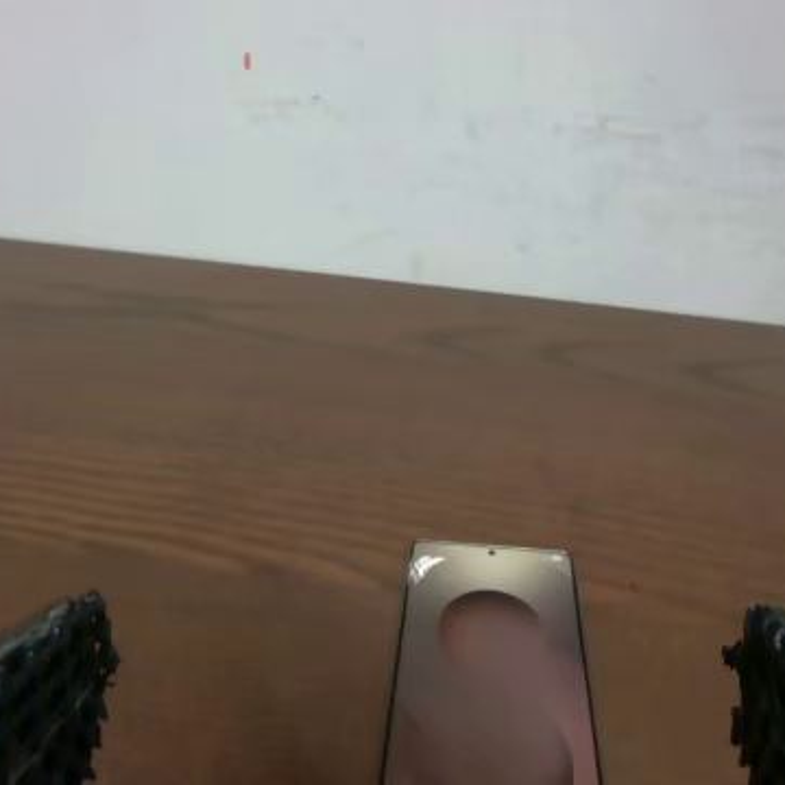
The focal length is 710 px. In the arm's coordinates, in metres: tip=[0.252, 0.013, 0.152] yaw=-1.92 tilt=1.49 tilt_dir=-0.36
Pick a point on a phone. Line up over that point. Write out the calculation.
Phone: pixel (489, 722)
Going straight down, the gripper lands: below the picture
Offset right in the picture: about 0.035 m
Offset up in the picture: about 0.102 m
Picture right, in the arm's axes = (cos(yaw), sin(yaw)) = (cos(-1.92), sin(-1.92)) = (-0.342, -0.940)
Picture up, in the arm's axes = (-sin(yaw), cos(yaw)) = (0.940, -0.342)
Move = offset right * picture right + offset up * picture up = 0.035 * (-0.342, -0.940) + 0.102 * (0.940, -0.342) = (0.084, -0.068) m
Target = tip + move = (0.252, 0.013) + (0.084, -0.068) = (0.336, -0.055) m
Length of the move = sqrt(0.084^2 + (-0.068)^2) = 0.108 m
Lined up to begin with (within 0.02 m)? 0.108 >= 0.02, so no
